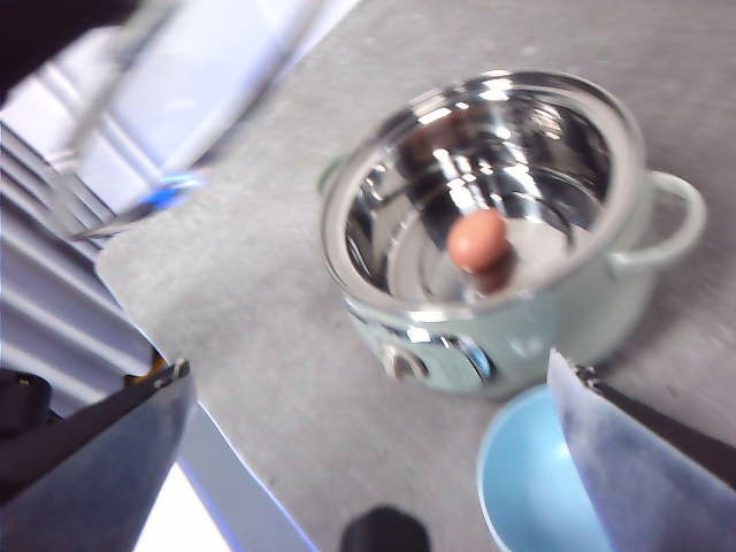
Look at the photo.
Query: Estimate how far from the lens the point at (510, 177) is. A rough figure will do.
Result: Roughly 47 centimeters from the viewpoint.
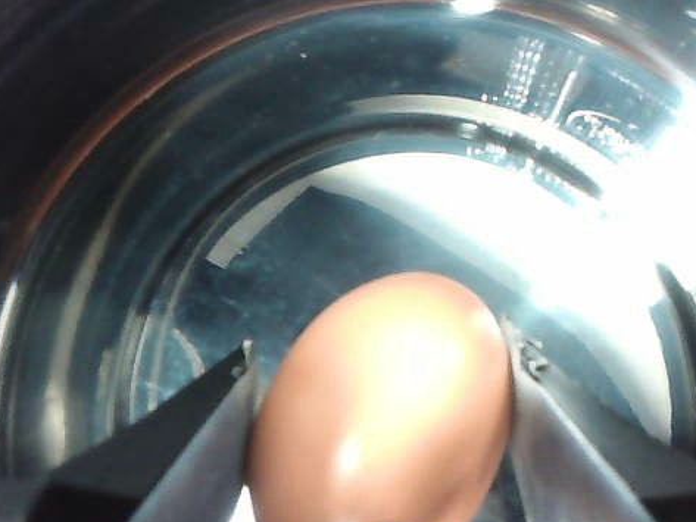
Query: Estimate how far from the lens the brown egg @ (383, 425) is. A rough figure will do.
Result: Roughly 10 centimeters from the viewpoint.
